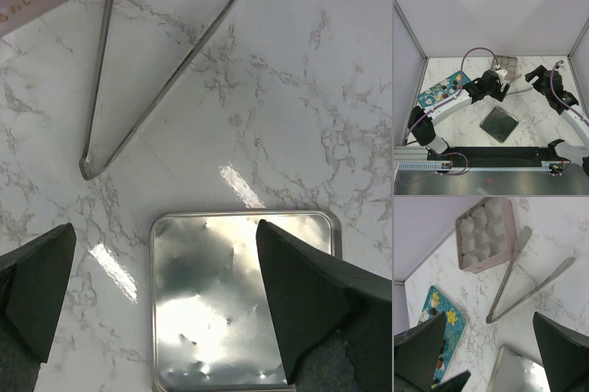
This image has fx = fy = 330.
gap between jaw tips and the lid near column 243, row 299, in metres? Around 0.210m.
